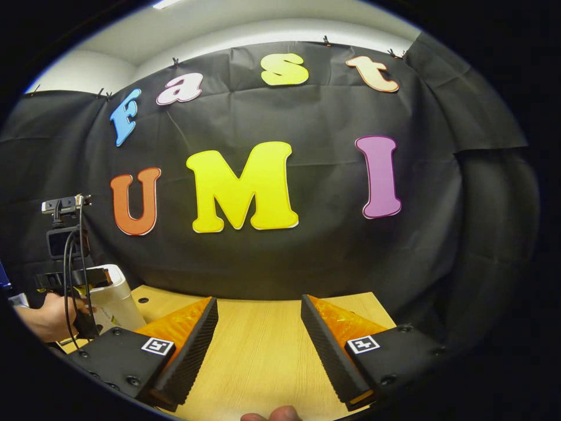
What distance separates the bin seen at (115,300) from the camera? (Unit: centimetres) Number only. 28.1
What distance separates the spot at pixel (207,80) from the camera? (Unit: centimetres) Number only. 60.0
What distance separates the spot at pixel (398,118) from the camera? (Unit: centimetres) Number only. 57.9
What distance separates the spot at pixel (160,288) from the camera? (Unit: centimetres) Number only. 68.4
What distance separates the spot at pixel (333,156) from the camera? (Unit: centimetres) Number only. 59.9
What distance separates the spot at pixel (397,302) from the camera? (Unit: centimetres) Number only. 65.3
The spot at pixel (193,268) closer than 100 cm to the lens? yes
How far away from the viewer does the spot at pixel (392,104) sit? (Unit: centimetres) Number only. 57.9
